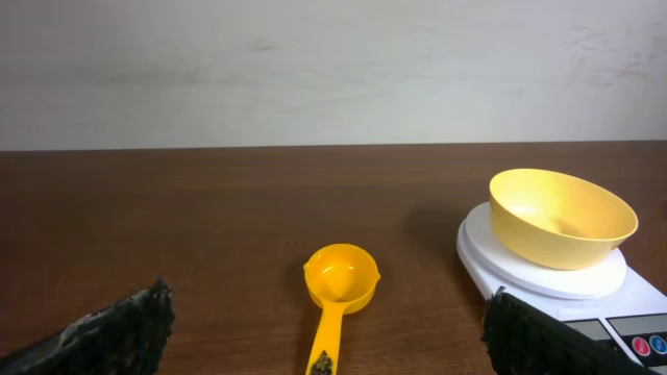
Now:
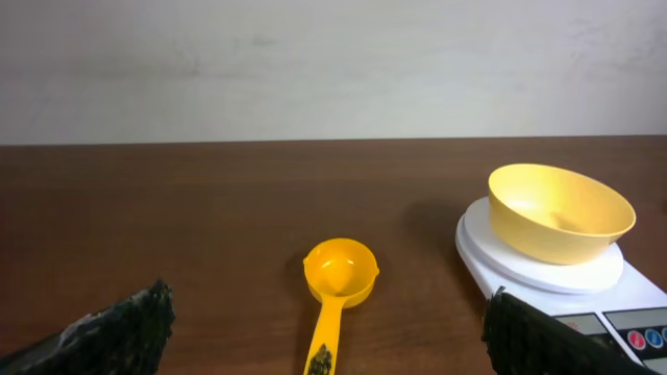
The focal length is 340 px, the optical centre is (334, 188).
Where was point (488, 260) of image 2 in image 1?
[489, 266]
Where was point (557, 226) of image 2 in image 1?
[558, 231]
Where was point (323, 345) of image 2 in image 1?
[324, 351]
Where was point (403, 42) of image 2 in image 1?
[403, 48]
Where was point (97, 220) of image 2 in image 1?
[97, 225]
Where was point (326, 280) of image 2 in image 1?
[327, 286]
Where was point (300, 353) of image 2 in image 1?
[300, 360]
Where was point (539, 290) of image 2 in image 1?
[541, 295]
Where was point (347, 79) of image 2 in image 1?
[347, 85]
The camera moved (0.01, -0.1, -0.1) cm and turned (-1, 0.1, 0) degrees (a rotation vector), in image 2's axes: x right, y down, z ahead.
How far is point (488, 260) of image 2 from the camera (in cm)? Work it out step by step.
Same point in image 1: (489, 266)
Lens distortion: small
Without the rotation = (489, 266) rotated by (1, -0.1, 0) degrees = (488, 260)
Disparity in x = 488 - 488 = 0 px, too small to triangulate
Estimated depth ≈ 31.8 cm
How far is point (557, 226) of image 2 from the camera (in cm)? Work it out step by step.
Same point in image 1: (558, 231)
Lens distortion: small
Without the rotation = (558, 231) rotated by (1, -0.1, 0) degrees = (557, 225)
Disparity in y = 225 - 226 = -1 px, too small to triangulate
Estimated depth ≈ 34.4 cm
